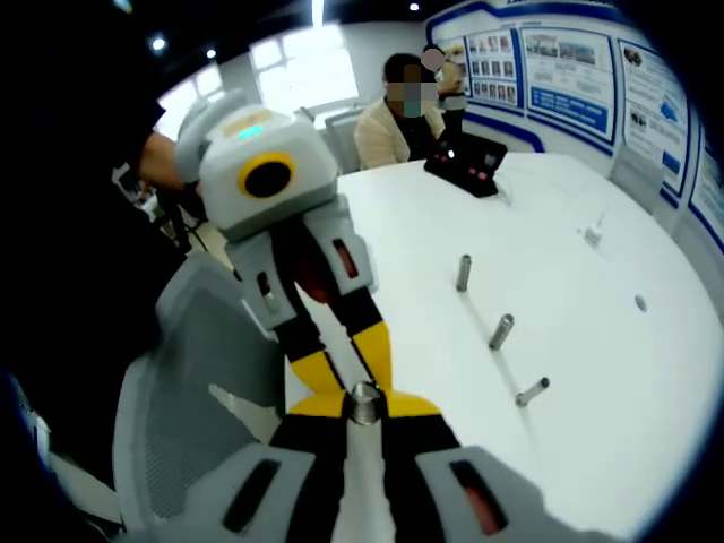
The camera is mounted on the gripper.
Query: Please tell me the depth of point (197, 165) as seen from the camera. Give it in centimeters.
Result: 9.0 cm or so.
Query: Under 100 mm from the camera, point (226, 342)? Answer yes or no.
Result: No.
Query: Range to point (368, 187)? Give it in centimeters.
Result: 59.1 cm from the camera.
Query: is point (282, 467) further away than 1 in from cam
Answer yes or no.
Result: Yes.
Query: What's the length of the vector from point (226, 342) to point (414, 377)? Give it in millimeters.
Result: roughly 243 mm
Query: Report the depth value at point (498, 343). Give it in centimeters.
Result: It's roughly 23.3 cm from the lens.
